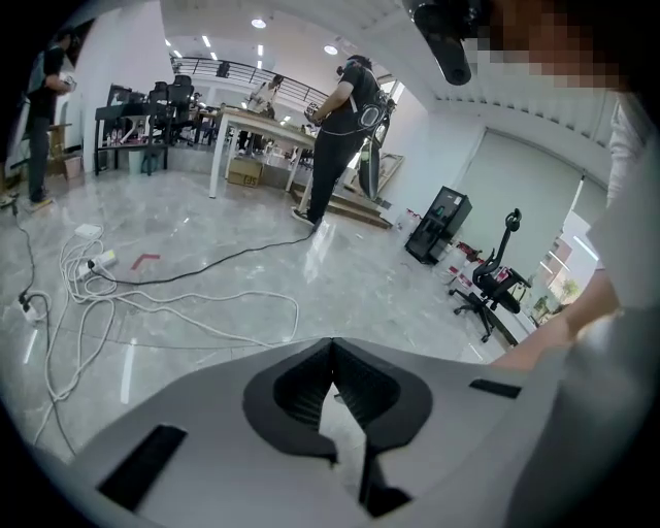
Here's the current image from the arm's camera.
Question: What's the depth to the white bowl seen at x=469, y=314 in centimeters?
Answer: Not in frame.

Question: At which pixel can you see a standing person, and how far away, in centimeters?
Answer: x=340, y=124, 91 cm

